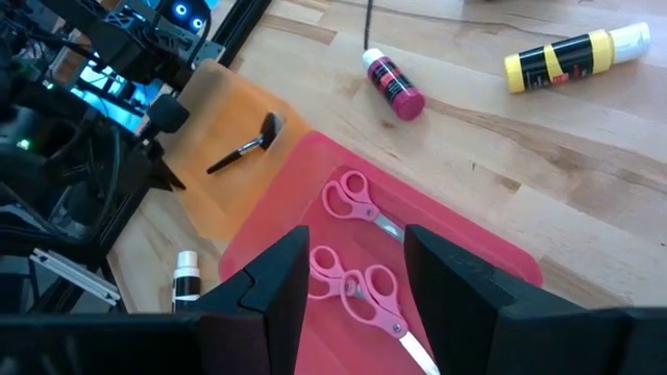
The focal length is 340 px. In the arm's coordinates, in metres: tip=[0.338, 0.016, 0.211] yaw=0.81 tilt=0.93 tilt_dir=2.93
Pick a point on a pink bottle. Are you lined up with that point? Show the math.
Pink bottle: at (403, 97)
Where the gripper would land, going straight down: (501, 292)
Offset right in the picture ≈ -0.053 m
Offset up in the picture ≈ 0.193 m
Picture right, in the arm's axes = (cos(yaw), sin(yaw)) = (cos(0.81), sin(0.81)) = (0.689, 0.724)
Picture up, in the arm's axes = (-sin(yaw), cos(yaw)) = (-0.724, 0.689)
Move = offset right × picture right + offset up × picture up = -0.053 × (0.689, 0.724) + 0.193 × (-0.724, 0.689) = (-0.176, 0.095) m
New position = tip + move = (0.338, 0.016) + (-0.176, 0.095) = (0.162, 0.111) m
Distance to move = √((-0.176)² + 0.095²) = 0.200 m
Lined up (within 0.02 m)? 0.200 ≥ 0.02, so no
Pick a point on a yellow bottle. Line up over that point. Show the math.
Yellow bottle: at (579, 56)
Where the gripper would land, going straight down: (501, 292)
Offset right in the picture ≈ 0.095 m
Offset up in the picture ≈ 0.177 m
Picture right, in the arm's axes = (cos(yaw), sin(yaw)) = (cos(0.81), sin(0.81)) = (0.689, 0.724)
Picture up, in the arm's axes = (-sin(yaw), cos(yaw)) = (-0.724, 0.689)
Move = offset right × picture right + offset up × picture up = 0.095 × (0.689, 0.724) + 0.177 × (-0.724, 0.689) = (-0.063, 0.191) m
New position = tip + move = (0.338, 0.016) + (-0.063, 0.191) = (0.275, 0.207) m
Distance to move = √((-0.063)² + 0.191²) = 0.201 m
Already lined up (within 0.02 m)? 0.201 ≥ 0.02, so no
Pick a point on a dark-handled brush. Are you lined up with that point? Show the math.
Dark-handled brush: at (272, 125)
Where the gripper would land, going straight down: (501, 292)
Offset right in the picture ≈ -0.254 m
Offset up in the picture ≈ 0.239 m
Picture right, in the arm's axes = (cos(yaw), sin(yaw)) = (cos(0.81), sin(0.81)) = (0.689, 0.724)
Picture up, in the arm's axes = (-sin(yaw), cos(yaw)) = (-0.724, 0.689)
Move = offset right × picture right + offset up × picture up = -0.254 × (0.689, 0.724) + 0.239 × (-0.724, 0.689) = (-0.348, -0.019) m
New position = tip + move = (0.338, 0.016) + (-0.348, -0.019) = (-0.010, -0.003) m
Distance to move = √((-0.348)² + (-0.019)²) = 0.349 m
Lined up (within 0.02 m)? 0.349 ≥ 0.02, so no
